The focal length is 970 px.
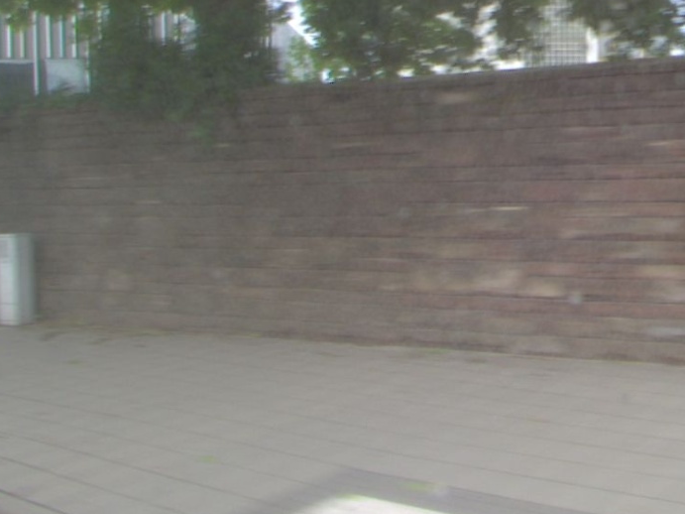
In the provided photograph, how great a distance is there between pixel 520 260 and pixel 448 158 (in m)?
1.08

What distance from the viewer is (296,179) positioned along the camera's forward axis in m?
9.39

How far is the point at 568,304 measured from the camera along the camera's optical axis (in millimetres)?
7724

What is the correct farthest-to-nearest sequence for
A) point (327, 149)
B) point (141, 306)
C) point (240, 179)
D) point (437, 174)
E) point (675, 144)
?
point (141, 306) > point (240, 179) > point (327, 149) > point (437, 174) > point (675, 144)

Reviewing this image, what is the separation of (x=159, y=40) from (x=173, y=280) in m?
2.33

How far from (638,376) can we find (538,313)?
1.24m

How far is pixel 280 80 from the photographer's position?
10009 millimetres

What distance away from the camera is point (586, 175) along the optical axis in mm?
7600

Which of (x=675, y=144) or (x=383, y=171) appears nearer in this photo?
(x=675, y=144)

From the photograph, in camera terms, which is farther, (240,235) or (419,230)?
(240,235)

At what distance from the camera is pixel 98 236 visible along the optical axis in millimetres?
11121

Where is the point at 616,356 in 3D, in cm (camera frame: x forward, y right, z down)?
(750, 215, 77)

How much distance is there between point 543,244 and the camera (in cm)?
785

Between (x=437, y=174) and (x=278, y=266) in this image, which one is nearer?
(x=437, y=174)

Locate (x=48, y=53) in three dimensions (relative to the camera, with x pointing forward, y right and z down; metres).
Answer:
(52.70, -14.44, -9.96)

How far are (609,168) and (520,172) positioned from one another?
2.63 ft

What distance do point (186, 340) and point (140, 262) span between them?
152cm

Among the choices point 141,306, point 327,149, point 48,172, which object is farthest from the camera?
point 48,172

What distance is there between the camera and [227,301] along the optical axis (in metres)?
10.00

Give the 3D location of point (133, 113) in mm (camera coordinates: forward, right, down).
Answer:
(10660, -2095, -1434)

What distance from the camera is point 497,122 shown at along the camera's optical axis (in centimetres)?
803

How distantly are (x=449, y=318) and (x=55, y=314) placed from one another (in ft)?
17.0

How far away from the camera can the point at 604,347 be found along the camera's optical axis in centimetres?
759
